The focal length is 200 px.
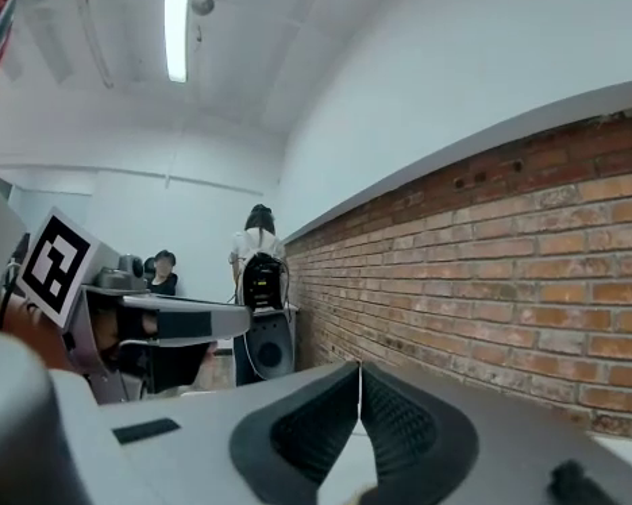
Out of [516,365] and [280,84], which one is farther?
[280,84]

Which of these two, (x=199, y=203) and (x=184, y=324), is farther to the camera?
(x=199, y=203)

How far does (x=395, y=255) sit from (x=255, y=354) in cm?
113.1

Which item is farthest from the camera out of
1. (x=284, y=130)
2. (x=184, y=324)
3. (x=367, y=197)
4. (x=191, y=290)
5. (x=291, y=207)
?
(x=284, y=130)

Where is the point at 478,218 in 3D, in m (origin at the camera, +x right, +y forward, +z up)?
(0.485, 0.493, 0.113)

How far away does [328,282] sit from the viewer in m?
1.41

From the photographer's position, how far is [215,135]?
2631 millimetres

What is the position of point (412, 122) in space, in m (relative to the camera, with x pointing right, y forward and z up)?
(0.333, 0.628, 0.490)

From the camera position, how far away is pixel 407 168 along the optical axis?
0.64 m

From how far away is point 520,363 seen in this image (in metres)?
0.31

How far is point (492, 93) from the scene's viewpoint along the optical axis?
0.34m

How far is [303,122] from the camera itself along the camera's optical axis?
2.27m

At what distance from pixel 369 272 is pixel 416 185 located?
1.539 ft

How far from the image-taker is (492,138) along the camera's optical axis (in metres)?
0.39

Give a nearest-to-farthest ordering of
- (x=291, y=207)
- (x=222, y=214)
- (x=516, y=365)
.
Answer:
(x=516, y=365) < (x=291, y=207) < (x=222, y=214)

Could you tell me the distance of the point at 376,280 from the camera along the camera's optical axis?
3.066 feet

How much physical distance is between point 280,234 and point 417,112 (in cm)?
197.4

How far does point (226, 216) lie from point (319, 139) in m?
1.62

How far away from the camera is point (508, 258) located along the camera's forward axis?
39.5 cm

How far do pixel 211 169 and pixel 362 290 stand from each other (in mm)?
2619

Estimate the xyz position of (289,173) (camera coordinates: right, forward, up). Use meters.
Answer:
(-0.335, 2.432, 0.948)

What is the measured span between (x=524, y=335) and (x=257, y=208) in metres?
1.82

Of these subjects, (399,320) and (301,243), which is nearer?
(399,320)
